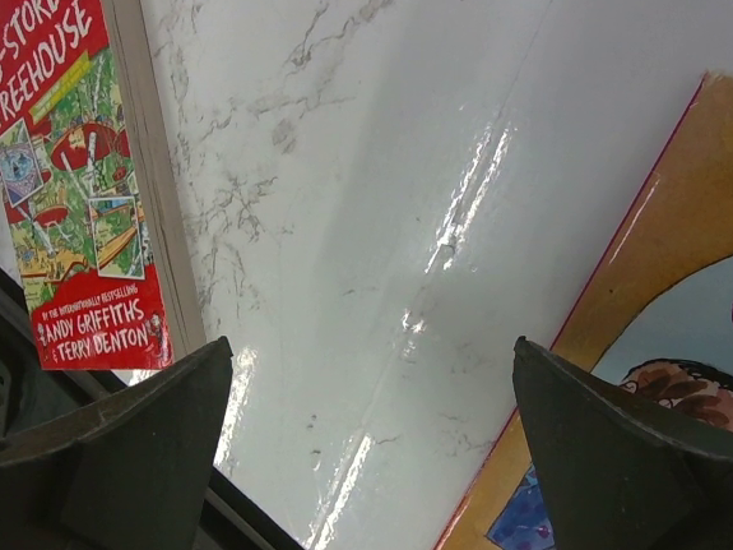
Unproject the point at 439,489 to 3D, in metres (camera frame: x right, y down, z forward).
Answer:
(0.028, 0.083, 0.189)

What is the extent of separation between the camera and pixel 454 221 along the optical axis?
0.171m

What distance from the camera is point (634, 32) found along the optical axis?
13.7 centimetres

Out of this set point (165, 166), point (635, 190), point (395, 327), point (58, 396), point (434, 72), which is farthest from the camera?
point (58, 396)

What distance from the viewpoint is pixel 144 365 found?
0.240 metres

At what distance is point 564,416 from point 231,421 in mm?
179

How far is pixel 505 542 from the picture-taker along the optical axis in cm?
17.3

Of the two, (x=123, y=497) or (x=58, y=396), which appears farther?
(x=58, y=396)

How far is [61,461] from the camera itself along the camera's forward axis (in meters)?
0.071

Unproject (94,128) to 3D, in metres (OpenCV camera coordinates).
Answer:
(-0.126, -0.068, 0.234)

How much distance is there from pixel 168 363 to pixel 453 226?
0.473 ft

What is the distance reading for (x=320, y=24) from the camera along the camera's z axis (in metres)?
0.187

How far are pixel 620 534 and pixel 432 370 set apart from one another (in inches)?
4.02

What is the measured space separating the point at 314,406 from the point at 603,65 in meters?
0.165

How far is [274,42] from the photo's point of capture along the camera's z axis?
0.652 ft

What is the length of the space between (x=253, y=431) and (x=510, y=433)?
0.413 ft

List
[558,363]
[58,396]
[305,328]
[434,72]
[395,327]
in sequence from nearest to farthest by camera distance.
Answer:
[558,363], [434,72], [395,327], [305,328], [58,396]

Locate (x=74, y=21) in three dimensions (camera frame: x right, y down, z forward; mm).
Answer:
(-132, -115, 229)

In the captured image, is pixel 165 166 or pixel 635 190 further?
pixel 165 166

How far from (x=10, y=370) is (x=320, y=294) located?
0.258 metres

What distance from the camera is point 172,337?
228 millimetres

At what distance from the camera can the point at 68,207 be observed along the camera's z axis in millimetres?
257

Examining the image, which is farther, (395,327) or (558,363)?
(395,327)
